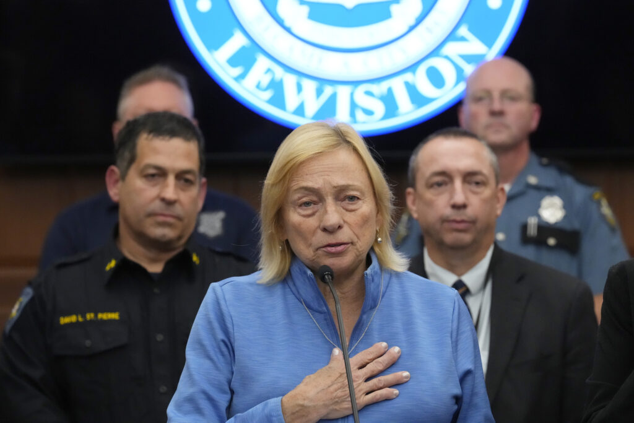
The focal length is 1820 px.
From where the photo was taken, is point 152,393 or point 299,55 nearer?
point 152,393

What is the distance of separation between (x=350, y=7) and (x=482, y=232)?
235 cm

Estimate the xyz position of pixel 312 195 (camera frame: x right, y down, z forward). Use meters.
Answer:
(-0.01, -0.04, 3.99)

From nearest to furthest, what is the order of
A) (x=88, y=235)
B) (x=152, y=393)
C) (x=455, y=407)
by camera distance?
1. (x=455, y=407)
2. (x=152, y=393)
3. (x=88, y=235)

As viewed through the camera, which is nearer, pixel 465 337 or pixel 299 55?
pixel 465 337

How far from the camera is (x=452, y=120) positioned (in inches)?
310

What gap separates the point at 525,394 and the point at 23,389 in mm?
1368

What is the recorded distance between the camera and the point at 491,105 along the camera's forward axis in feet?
22.2

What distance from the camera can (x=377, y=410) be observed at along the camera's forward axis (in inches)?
147

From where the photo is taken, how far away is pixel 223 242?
6.64m

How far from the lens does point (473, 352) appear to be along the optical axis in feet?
13.0

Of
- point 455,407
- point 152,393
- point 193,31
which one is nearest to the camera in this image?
point 455,407

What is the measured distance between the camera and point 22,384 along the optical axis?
495 cm

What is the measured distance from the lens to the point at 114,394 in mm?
5000

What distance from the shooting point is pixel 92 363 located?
506 centimetres

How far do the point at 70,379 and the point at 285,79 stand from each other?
2.80 meters

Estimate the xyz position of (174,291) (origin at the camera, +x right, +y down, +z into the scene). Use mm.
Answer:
(-416, 234, 5344)

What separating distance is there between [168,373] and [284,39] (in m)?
2.77

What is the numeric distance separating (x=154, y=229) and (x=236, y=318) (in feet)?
4.95

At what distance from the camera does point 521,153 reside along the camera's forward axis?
268 inches

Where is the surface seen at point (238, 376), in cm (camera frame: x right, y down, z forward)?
(-16, 34, 377)

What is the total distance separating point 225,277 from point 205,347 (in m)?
1.73

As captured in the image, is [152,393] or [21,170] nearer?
[152,393]
